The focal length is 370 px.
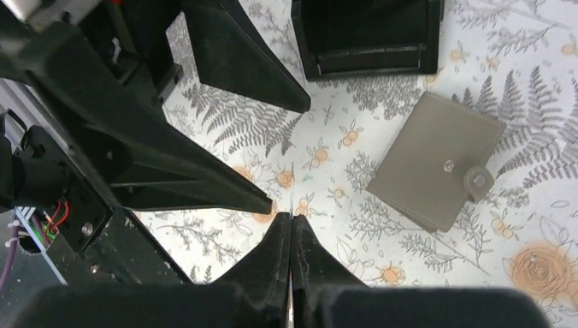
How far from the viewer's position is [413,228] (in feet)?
1.09

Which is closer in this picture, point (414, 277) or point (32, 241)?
point (414, 277)

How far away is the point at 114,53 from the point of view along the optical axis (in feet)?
0.61

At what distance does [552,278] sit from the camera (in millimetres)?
288

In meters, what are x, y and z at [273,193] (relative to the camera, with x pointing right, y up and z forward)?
(-0.016, -0.031, 0.387)

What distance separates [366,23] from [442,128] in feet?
0.45

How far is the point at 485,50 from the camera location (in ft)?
1.10

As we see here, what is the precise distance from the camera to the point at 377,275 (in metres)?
0.34

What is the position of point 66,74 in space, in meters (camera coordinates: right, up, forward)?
(-0.076, 0.031, 0.128)

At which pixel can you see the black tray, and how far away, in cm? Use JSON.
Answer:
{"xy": [433, 16], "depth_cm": 28.9}

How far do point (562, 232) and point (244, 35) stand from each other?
0.29 metres

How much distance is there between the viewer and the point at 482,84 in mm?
331

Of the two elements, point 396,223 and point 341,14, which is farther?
point 341,14

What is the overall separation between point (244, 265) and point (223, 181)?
9.1cm

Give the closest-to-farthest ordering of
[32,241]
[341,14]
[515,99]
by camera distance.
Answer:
1. [515,99]
2. [341,14]
3. [32,241]

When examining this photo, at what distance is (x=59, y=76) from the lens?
0.412 ft

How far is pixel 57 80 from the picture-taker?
125mm
